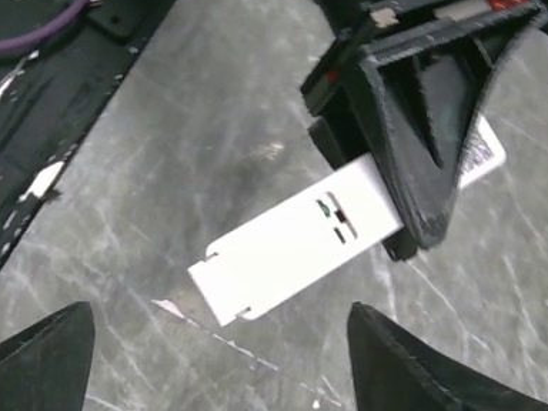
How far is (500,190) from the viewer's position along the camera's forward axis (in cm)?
53.9

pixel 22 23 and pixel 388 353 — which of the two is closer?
pixel 388 353

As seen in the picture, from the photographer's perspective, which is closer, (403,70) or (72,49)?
(403,70)

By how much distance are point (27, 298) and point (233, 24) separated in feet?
0.882

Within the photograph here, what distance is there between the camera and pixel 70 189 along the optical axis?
39.7cm

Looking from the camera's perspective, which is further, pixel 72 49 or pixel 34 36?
pixel 72 49

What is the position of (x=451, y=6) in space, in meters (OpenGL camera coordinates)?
(0.077, 0.086, -0.257)

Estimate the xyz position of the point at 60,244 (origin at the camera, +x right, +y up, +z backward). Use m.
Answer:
(-0.151, -0.028, -0.387)

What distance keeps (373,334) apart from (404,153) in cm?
13.6

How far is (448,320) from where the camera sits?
493mm

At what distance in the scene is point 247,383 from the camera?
0.417 meters

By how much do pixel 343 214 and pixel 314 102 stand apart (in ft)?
0.219

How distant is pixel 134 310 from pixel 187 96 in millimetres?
170

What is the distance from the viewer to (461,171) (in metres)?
0.252

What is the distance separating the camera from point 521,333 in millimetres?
519

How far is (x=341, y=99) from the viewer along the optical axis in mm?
270

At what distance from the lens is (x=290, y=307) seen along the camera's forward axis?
1.448 feet

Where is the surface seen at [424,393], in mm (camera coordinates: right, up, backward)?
(24, -30, -89)

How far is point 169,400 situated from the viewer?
0.393m

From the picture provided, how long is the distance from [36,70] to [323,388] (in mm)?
323

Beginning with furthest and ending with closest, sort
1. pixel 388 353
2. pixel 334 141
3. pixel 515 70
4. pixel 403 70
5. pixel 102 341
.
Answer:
pixel 515 70, pixel 102 341, pixel 334 141, pixel 403 70, pixel 388 353

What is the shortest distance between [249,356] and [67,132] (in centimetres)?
21.4

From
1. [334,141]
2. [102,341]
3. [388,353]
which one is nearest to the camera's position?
[388,353]
